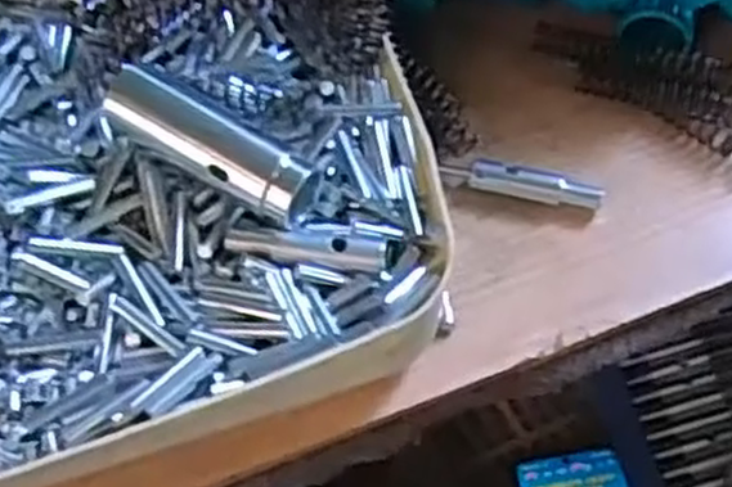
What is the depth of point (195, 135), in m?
0.302
